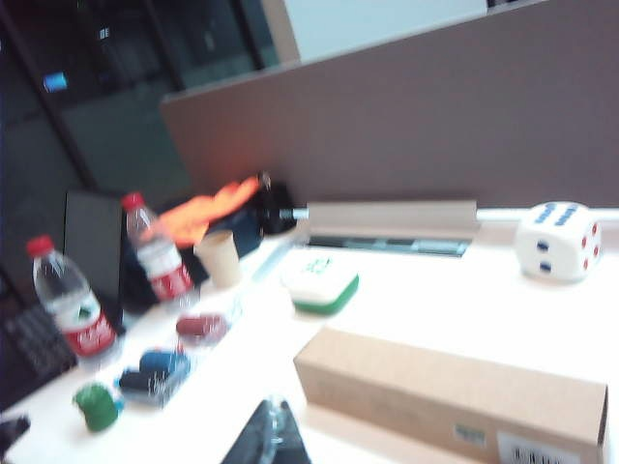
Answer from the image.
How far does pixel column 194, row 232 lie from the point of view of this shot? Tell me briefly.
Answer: Measured from the camera, pixel column 194, row 232 is 34.1 in away.
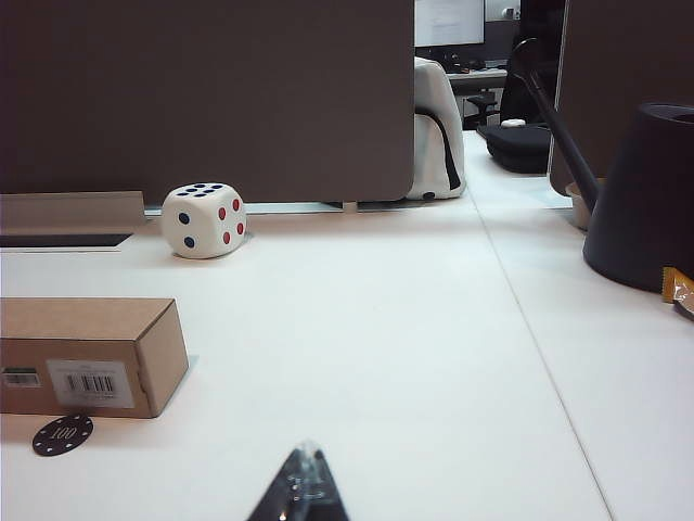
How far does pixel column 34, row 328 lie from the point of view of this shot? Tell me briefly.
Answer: Measured from the camera, pixel column 34, row 328 is 14.3 in away.
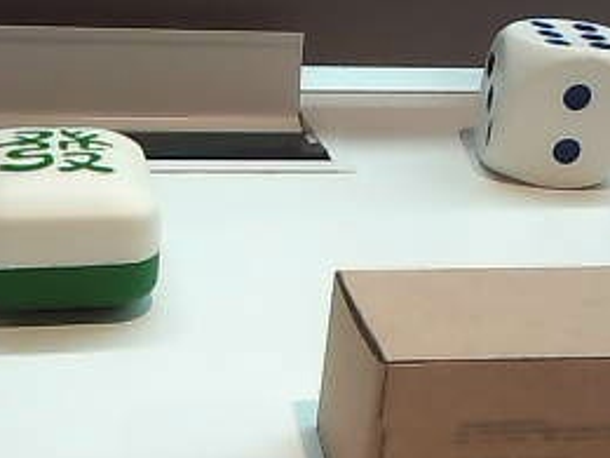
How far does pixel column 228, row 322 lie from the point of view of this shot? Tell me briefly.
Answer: Measured from the camera, pixel column 228, row 322 is 18.5 in away.
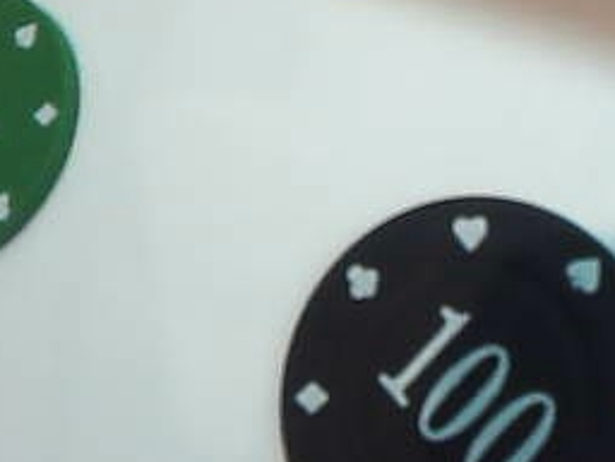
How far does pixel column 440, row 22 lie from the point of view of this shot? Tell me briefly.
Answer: Measured from the camera, pixel column 440, row 22 is 4.6 in away.
